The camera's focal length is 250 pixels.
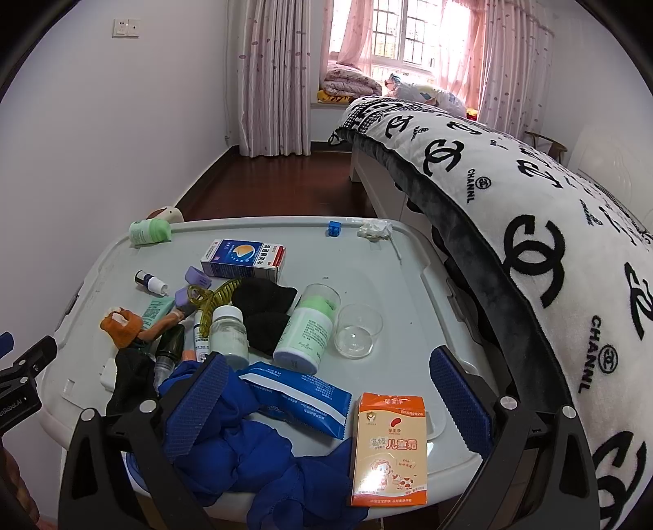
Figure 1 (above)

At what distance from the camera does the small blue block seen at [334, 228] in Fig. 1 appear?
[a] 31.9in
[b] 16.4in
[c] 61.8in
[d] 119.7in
[b]
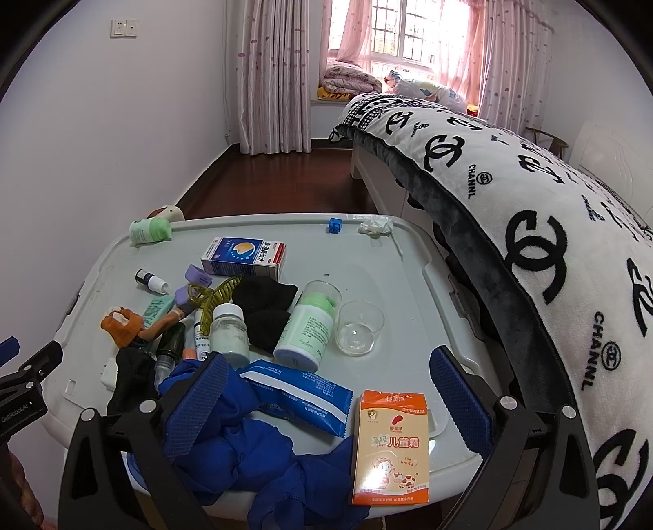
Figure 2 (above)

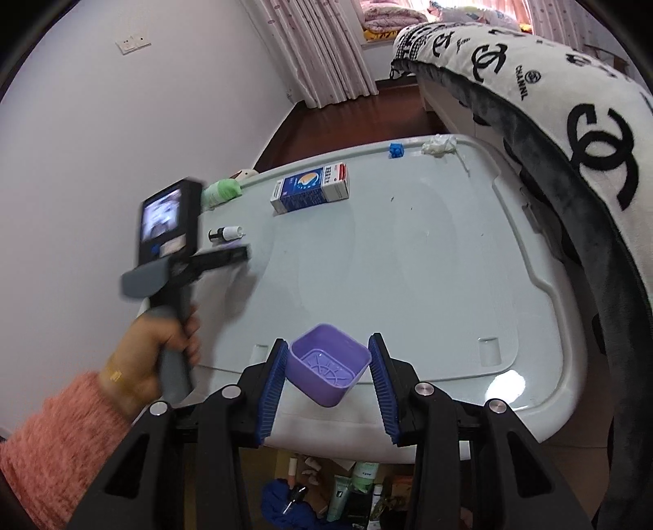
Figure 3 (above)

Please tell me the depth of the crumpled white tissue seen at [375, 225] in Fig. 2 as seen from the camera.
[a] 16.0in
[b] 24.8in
[a]
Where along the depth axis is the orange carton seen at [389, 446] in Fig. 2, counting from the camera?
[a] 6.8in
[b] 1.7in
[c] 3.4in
[a]
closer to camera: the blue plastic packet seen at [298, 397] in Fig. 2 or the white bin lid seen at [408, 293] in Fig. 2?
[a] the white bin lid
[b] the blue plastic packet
[b]
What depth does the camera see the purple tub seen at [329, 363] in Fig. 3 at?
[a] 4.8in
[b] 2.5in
[a]
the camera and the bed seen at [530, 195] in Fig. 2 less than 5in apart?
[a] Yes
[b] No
[b]
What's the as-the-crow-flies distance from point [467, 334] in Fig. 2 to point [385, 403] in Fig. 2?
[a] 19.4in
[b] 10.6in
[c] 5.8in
[c]
